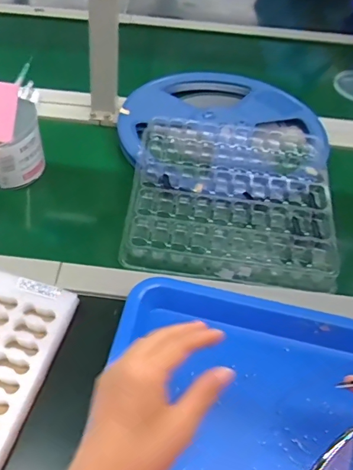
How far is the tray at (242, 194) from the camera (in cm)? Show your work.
Edges: (127, 208), (336, 234)
True span ≈ 28.4 cm
Apparent span = √((336 - 127)² + (234 - 208)²) = 211 px
Focal length ≈ 440 px
Depth = focal length · true span / apparent span = 440 · 28.4 / 211 = 59.2 cm
